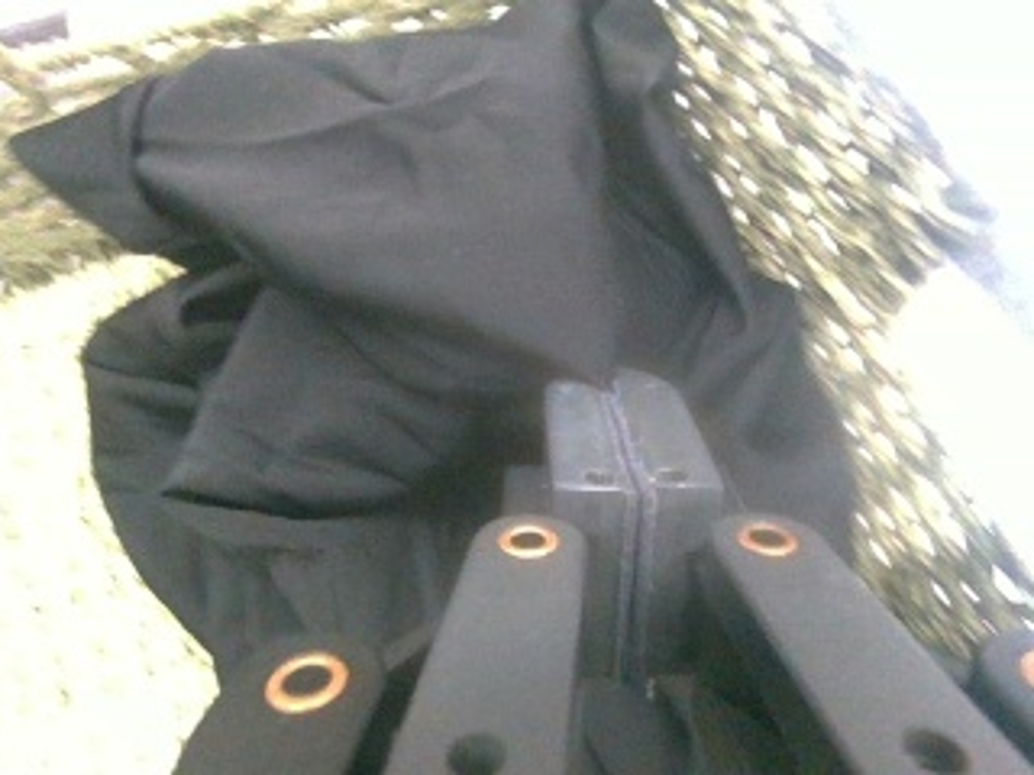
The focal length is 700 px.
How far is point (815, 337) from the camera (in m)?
0.17
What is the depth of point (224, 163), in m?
0.13
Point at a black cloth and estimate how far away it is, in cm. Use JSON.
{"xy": [431, 208], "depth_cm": 11.9}
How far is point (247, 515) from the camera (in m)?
0.15
